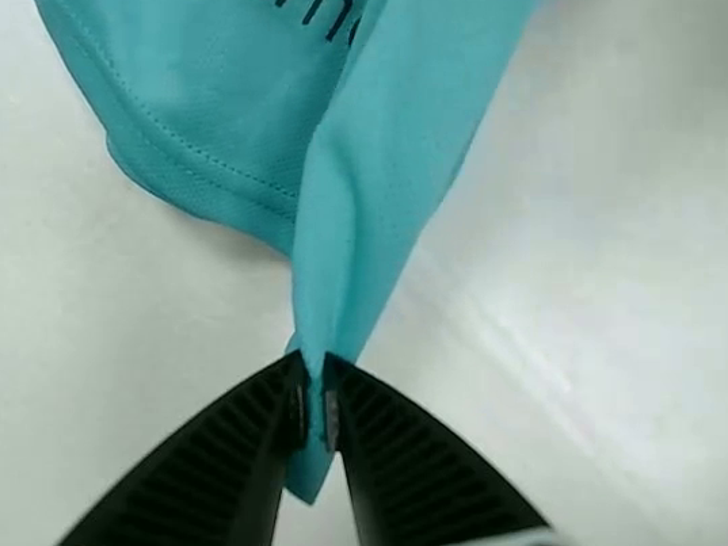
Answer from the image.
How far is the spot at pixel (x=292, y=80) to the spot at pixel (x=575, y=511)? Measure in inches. 6.7 in.
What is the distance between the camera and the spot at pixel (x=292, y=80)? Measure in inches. 7.1 in.
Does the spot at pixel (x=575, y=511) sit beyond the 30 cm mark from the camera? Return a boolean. False
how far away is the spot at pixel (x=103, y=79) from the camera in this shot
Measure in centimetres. 19.5 cm.
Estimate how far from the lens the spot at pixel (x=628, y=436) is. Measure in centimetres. 19.5 cm.
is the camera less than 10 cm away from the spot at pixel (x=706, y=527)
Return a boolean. False
